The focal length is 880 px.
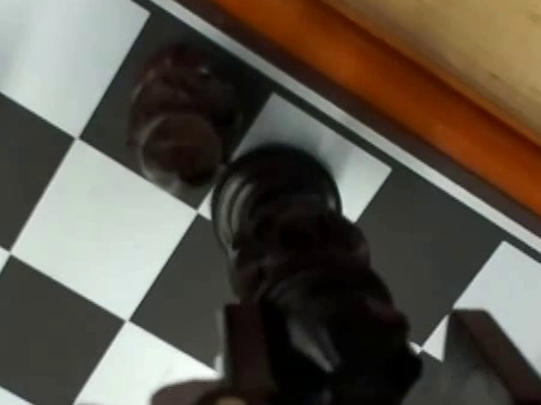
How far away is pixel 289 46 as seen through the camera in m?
0.244

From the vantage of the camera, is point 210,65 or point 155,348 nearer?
point 210,65

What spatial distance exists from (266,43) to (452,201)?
0.227 feet

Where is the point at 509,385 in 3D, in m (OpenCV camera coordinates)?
(0.038, 0.029, 0.141)

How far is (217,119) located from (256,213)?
2.7 cm

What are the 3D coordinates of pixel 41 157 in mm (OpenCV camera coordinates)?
(-64, -13, 244)

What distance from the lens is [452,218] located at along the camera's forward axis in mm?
256

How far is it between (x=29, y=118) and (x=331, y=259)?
11.0 centimetres

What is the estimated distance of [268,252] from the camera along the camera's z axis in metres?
0.182

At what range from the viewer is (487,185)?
256 millimetres

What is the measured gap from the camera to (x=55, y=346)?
0.843 ft

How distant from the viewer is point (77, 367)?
259mm

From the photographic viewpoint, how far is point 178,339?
0.259m

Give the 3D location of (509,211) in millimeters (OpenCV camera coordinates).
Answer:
(68, 3, 258)

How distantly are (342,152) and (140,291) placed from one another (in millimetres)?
70

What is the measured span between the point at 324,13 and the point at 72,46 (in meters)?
0.069

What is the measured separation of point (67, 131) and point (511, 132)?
12.5 centimetres

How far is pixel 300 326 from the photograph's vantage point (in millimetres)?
156

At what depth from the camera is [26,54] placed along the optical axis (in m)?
0.237
